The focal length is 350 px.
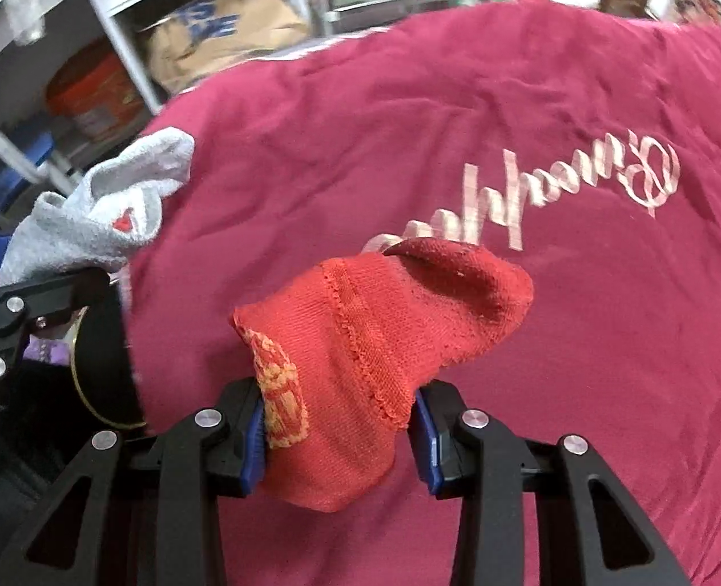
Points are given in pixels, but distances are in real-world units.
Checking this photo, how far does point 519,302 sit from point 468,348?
2.0 cm

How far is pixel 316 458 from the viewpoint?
0.081 meters

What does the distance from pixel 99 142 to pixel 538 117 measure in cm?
82.8

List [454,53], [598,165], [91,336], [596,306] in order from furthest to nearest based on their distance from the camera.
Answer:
[91,336], [454,53], [598,165], [596,306]

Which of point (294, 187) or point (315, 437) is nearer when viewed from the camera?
point (315, 437)

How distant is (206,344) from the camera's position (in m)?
0.168

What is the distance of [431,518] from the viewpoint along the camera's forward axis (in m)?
0.140

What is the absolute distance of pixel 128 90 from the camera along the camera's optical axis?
0.523 m

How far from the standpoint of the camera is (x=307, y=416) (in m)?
0.082

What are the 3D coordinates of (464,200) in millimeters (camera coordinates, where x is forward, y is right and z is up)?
(197, 62, 54)

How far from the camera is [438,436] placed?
77mm

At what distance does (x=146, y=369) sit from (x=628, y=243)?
0.315 m

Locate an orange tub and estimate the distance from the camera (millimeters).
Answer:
(96, 101), 469 millimeters

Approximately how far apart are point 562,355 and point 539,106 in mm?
193

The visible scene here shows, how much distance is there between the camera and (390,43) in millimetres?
248

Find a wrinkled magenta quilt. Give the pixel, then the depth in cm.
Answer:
[604, 361], 16.2 cm

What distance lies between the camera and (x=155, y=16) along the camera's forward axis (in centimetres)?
36.2

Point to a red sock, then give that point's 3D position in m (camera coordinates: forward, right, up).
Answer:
[365,344], at (0.088, 0.001, -0.013)

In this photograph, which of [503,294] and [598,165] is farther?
[598,165]

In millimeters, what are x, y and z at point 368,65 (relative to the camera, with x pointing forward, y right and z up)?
(233, 9, 177)
